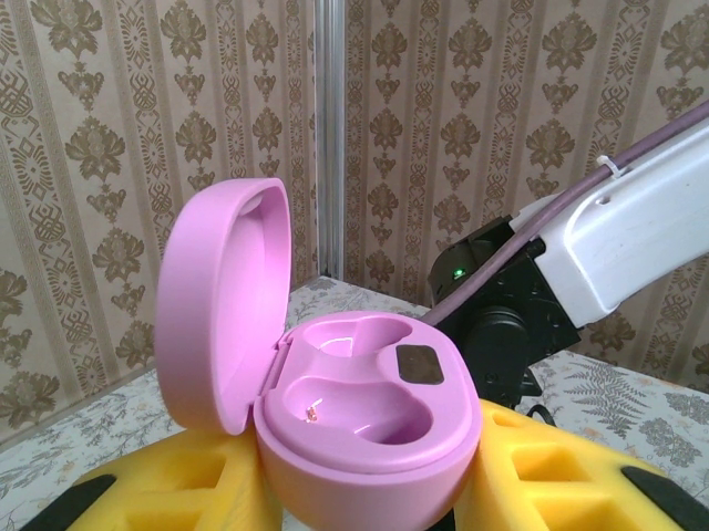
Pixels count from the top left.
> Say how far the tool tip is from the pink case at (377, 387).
It's 1.9 centimeters.
